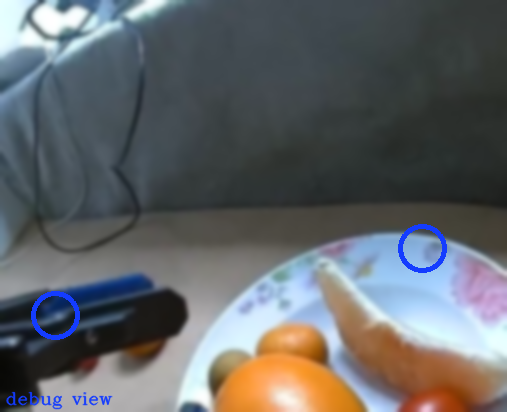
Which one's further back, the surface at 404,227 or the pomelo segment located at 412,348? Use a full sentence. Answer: Checking the surface at 404,227 against the pomelo segment located at 412,348, the farther from the camera turns out to be the surface at 404,227.
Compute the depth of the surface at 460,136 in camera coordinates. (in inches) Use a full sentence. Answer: From the lens, the surface at 460,136 is about 9.9 in away.
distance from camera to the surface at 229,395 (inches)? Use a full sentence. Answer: The surface at 229,395 appears at a camera distance of 6.5 in.
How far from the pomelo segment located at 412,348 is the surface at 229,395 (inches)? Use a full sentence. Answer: The distance of the surface at 229,395 from the pomelo segment located at 412,348 is about 3.1 in.
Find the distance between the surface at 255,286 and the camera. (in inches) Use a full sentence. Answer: Measured from the camera, the surface at 255,286 is 10.2 in away.
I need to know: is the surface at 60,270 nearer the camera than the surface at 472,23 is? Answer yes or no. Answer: No.
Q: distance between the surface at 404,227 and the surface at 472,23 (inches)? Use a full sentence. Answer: The distance from the surface at 404,227 to the surface at 472,23 is 5.6 in.
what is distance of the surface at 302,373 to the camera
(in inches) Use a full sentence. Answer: The surface at 302,373 appears at a camera distance of 6.3 in.
